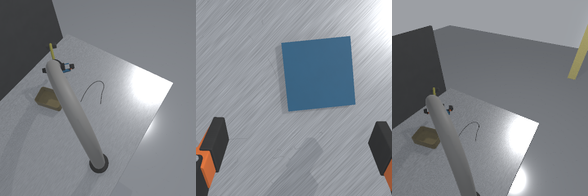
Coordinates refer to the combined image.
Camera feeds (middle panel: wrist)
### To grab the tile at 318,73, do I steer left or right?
Right

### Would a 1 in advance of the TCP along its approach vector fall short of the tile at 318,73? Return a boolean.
True

